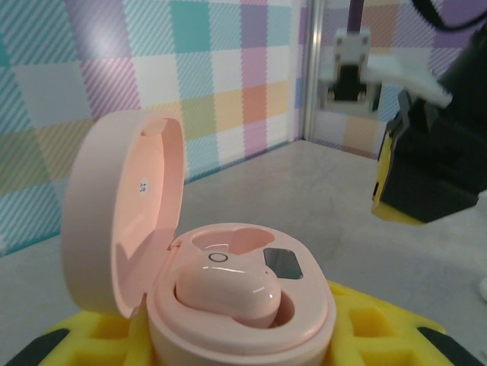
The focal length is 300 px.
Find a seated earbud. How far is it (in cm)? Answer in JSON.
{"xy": [224, 284], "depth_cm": 5.5}
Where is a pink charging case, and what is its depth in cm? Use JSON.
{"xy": [112, 198], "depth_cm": 4.6}
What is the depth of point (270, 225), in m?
0.49
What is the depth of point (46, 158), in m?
0.47
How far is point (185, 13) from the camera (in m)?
0.56
